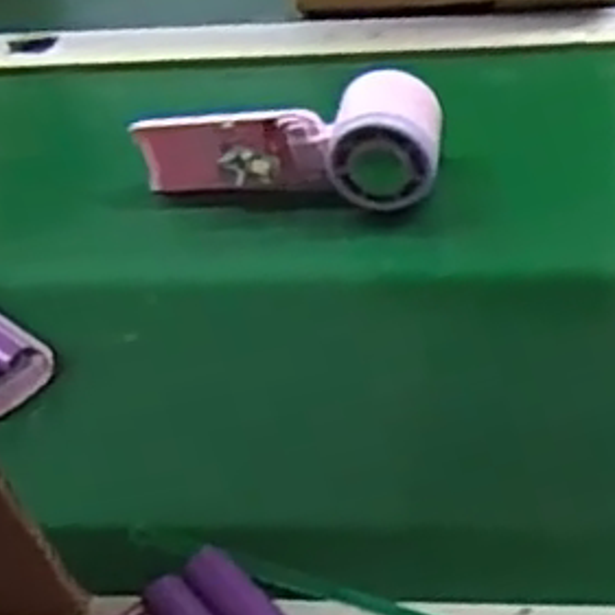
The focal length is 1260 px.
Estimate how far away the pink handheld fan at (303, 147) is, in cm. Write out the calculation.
Opposite edges: (130, 135), (441, 135)
Actual size ≈ 16.9 cm
Size in pixels = 441 - 130 = 311 px
Distance = focal length × actual size / size in pixels = 1260 × 16.9 / 311 = 68.5 cm
